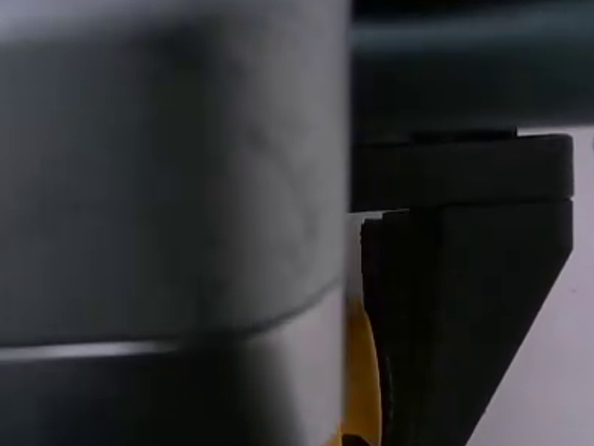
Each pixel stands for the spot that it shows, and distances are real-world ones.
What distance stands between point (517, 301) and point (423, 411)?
0.83 inches

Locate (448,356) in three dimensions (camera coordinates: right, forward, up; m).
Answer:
(0.021, 0.083, -0.018)

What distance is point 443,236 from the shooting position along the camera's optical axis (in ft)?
0.26

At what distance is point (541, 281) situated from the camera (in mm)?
81

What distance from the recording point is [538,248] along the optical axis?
79 millimetres

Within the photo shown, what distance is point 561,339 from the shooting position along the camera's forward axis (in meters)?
0.15

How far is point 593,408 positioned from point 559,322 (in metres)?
0.02

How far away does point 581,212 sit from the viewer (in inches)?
6.45

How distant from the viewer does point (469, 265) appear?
7.9cm

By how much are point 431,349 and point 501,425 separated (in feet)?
0.22

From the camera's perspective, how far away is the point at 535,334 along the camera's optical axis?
0.15 metres

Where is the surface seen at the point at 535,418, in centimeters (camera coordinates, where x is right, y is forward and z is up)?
(5.3, 13.7, -4.4)

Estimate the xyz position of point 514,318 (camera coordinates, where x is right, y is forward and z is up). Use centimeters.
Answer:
(2.9, 8.2, -1.3)

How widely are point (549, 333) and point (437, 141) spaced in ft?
0.30

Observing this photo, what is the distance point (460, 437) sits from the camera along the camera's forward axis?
9.0 centimetres

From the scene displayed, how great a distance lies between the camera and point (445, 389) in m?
0.09
